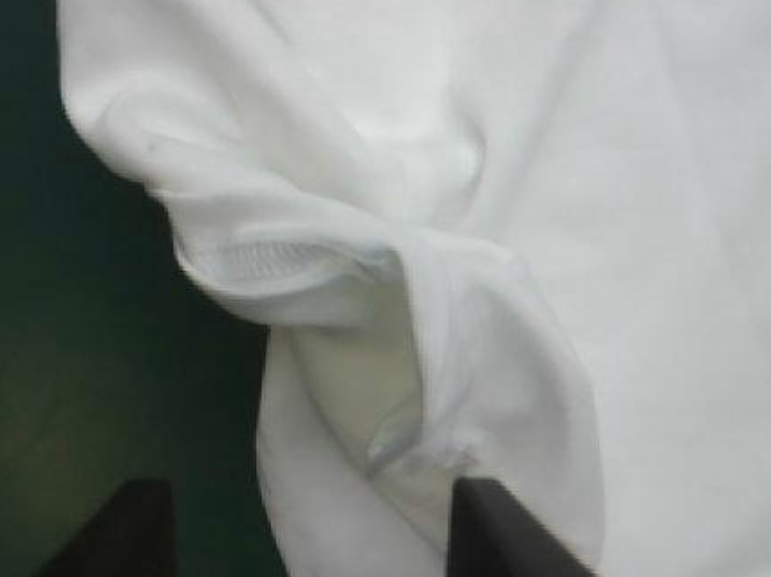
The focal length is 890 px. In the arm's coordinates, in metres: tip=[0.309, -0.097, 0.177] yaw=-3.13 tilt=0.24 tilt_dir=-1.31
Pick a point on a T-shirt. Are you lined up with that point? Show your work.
T-shirt: pixel (605, 188)
Going straight down, the gripper lands at: (336, 406)
Error right in the image ≈ 0.060 m
Error up in the image ≈ 0.046 m
Image right, in the arm's axes = (cos(yaw), sin(yaw)) = (cos(-3.13), sin(-3.13)) = (-1.000, -0.012)
Image up, in the arm's axes = (-sin(yaw), cos(yaw)) = (0.012, -1.000)
Move = error right × image right + error up × image up = 0.060 × (-1.000, -0.012) + 0.046 × (0.012, -1.000) = (-0.059, -0.047) m
Goal = tip + move = (0.309, -0.097) + (-0.059, -0.047) = (0.250, -0.144) m
Distance to move = √((-0.059)² + (-0.047)²) = 0.075 m
Lined up (within 0.02 m)? 0.075 ≥ 0.02, so no
